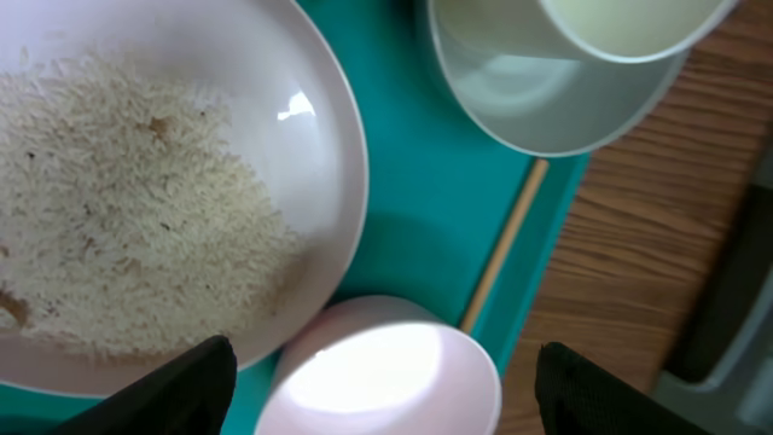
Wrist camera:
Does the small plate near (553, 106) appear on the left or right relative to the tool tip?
Pretty sure it's right.
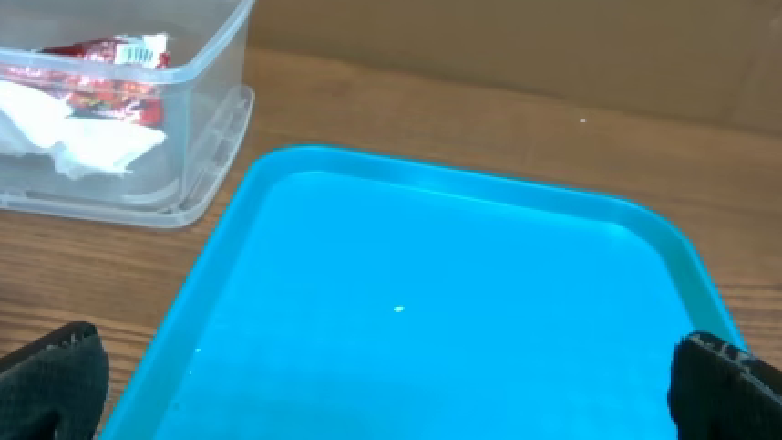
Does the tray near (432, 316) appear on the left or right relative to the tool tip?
Pretty sure it's right.
